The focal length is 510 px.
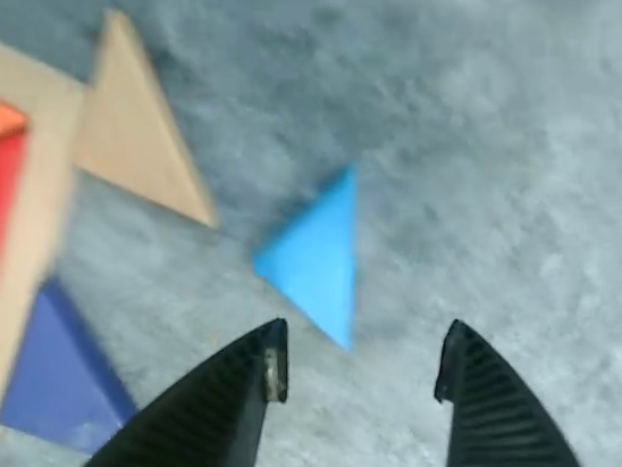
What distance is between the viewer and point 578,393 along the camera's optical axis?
145 mm

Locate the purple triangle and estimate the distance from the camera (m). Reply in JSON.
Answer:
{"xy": [56, 376], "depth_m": 0.140}

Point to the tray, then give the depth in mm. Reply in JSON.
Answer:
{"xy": [42, 194], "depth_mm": 120}

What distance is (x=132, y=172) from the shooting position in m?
0.116

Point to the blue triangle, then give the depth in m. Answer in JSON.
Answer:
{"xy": [314, 258], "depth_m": 0.122}

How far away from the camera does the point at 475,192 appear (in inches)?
4.89

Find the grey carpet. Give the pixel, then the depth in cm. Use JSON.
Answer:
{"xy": [537, 139], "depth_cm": 11.9}

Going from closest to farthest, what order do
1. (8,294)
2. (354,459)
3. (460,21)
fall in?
(460,21) → (8,294) → (354,459)

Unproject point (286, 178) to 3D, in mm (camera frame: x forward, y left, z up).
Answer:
(125, 6, 13)

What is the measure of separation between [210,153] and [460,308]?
0.250ft

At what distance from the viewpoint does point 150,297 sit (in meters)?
0.139

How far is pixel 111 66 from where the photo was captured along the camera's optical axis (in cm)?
10.8

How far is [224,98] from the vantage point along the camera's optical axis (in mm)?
118

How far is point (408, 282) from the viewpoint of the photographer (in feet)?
0.441

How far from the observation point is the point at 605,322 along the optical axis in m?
0.136

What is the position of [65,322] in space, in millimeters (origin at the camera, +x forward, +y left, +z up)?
(136, 64, -23)

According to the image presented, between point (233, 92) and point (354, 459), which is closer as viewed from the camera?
point (233, 92)

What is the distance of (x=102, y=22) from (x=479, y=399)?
11.0 cm

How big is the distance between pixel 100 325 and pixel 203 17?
0.283 feet

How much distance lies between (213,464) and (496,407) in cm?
5.0

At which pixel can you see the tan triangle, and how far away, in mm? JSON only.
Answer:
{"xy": [140, 139], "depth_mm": 113}
